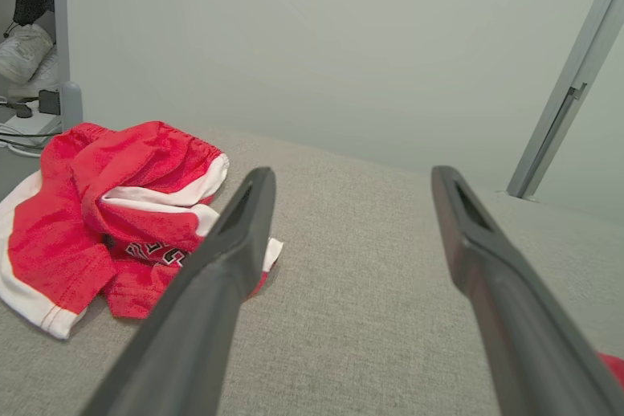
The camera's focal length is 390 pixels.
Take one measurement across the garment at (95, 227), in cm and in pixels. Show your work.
True size ≈ 18.4 cm
Edges: (28, 319), (170, 127)
Size in the image = √((170 - 28)² + (319 - 127)²) = 239 px
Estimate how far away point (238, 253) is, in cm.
8.0
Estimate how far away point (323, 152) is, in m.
0.517
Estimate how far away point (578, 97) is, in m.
0.751
